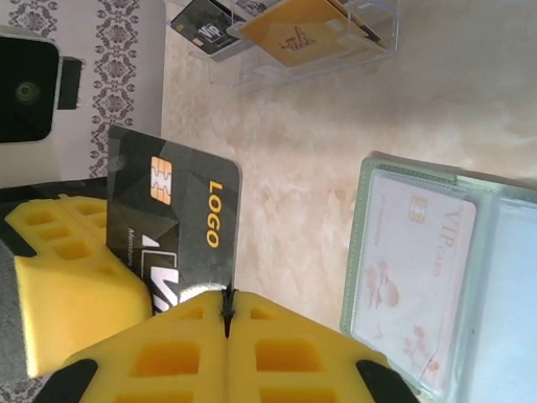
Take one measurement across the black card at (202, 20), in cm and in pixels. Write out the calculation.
Real span ~ 4.5 cm
Endpoints: (185, 8), (233, 42)
Apparent span = sqrt((233 - 185)**2 + (42 - 8)**2) = 59 px
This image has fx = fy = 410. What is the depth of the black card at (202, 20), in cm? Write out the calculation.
Depth = focal length * real span / apparent span = 410 * 4.5 / 59 = 31.3 cm
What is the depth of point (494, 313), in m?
0.15
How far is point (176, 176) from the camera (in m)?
0.10
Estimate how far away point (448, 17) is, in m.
0.19
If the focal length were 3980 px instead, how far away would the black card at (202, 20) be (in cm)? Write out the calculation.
Depth = focal length * real span / apparent span = 3980 * 4.5 / 59 = 303.6 cm
